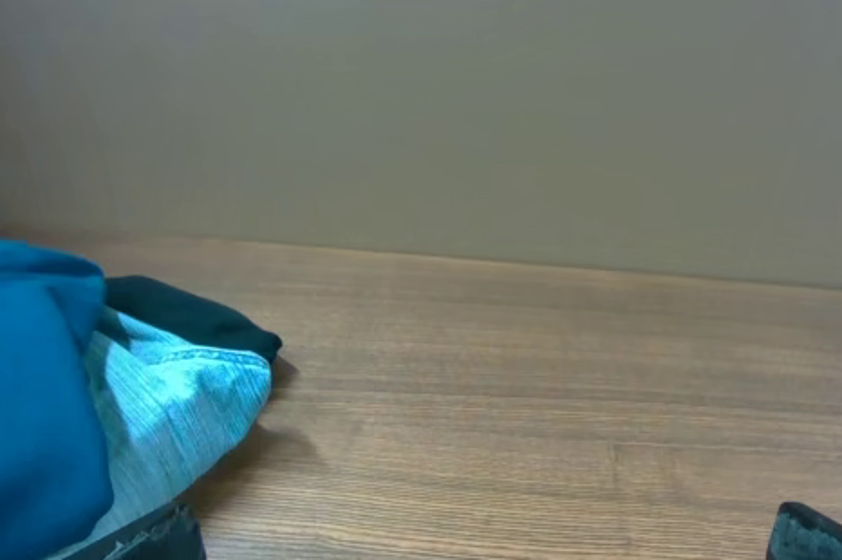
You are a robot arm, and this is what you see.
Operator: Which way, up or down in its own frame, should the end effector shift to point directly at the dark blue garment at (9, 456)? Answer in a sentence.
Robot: You'd move down.
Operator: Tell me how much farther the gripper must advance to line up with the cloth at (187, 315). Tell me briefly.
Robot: About 29.8cm along the axis.
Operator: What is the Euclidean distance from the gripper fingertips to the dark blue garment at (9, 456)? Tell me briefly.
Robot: 22.6cm away.
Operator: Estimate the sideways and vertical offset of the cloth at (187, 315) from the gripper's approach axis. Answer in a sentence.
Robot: Move 21.2cm left and 10.1cm down.
